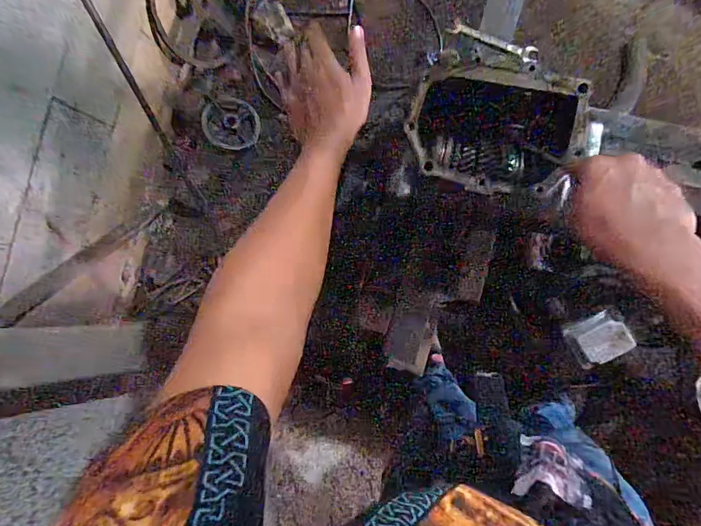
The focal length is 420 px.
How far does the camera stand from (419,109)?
50.0 centimetres

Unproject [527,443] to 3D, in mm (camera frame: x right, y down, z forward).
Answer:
(198, 202, 472)

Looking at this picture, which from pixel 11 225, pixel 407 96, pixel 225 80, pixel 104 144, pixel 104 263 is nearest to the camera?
pixel 407 96

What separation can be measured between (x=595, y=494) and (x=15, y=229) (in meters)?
1.119

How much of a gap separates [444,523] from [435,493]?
2.1cm

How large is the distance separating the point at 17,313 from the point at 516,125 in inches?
44.24

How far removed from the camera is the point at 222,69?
4.326 feet

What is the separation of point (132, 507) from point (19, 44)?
0.972m

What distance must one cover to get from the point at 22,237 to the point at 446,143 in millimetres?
942

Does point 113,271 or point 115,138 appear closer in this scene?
point 115,138

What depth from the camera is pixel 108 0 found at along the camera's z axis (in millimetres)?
1003

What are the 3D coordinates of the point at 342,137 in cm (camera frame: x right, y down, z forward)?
(-0.8, -12.6, 42.3)

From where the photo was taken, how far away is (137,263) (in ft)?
4.329

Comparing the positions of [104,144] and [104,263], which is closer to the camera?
[104,144]

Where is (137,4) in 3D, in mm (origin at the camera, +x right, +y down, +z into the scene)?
(-541, -659, 1071)

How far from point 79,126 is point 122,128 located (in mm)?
134

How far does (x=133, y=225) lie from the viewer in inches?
49.22

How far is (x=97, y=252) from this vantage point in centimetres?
117.5

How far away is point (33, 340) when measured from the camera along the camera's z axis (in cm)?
106.3

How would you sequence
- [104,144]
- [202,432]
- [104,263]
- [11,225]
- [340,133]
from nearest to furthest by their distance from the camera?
[202,432] → [340,133] → [11,225] → [104,144] → [104,263]

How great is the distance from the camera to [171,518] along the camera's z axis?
0.185 m

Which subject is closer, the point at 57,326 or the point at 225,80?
the point at 57,326

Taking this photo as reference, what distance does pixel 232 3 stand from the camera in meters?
1.266
